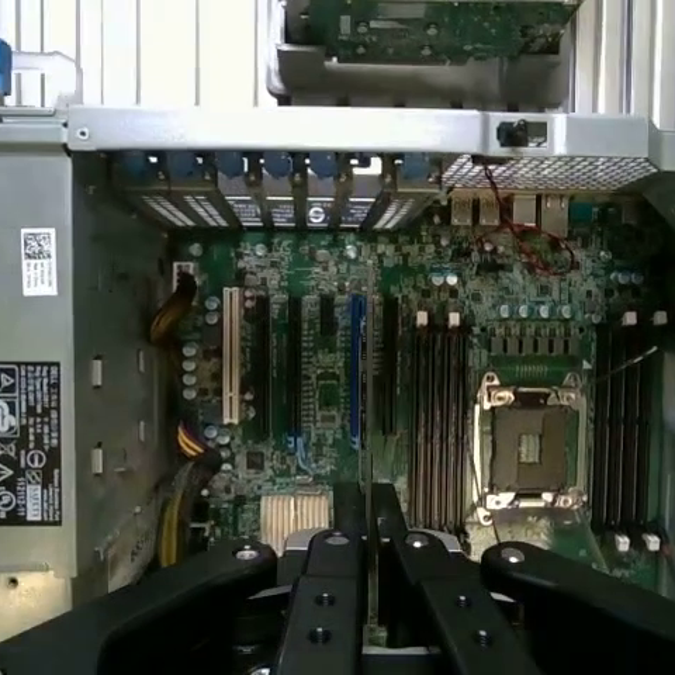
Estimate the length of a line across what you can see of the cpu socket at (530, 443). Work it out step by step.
Actual size: about 8.1 cm
Edge pixels: (529, 506), (531, 385)
Apparent size = sqrt((531 - 529)^2 + (506 - 385)^2) = 121 px
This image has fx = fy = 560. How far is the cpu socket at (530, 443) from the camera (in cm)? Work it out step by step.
Depth = focal length * actual size / apparent size = 560 * 8.1 / 121 = 37.5 cm
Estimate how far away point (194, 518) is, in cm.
35.9
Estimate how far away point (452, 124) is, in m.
0.21
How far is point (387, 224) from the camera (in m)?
0.34
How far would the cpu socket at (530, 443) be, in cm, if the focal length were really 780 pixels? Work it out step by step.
Depth = focal length * actual size / apparent size = 780 * 8.1 / 121 = 52.2 cm
